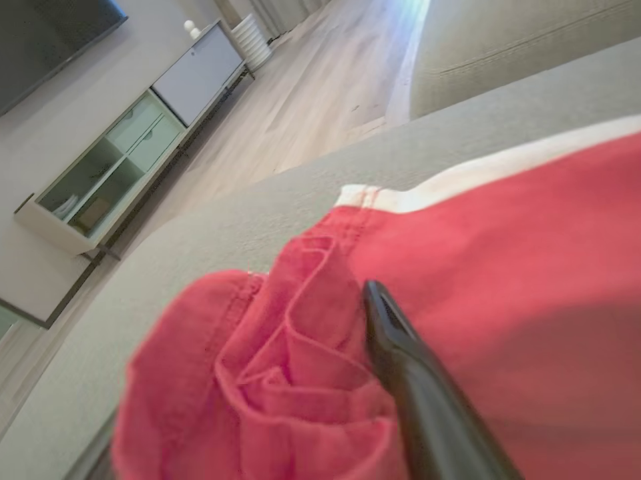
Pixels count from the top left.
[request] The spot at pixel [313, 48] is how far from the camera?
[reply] 2.30 m
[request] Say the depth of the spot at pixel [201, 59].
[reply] 2.35 m
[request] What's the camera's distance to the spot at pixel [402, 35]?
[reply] 1.51 m
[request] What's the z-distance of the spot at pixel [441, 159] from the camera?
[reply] 0.20 m
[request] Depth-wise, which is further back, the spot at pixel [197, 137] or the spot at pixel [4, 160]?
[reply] The spot at pixel [197, 137]
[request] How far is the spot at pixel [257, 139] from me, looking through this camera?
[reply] 1.73 m
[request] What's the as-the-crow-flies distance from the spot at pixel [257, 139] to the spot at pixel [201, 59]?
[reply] 1.11 m
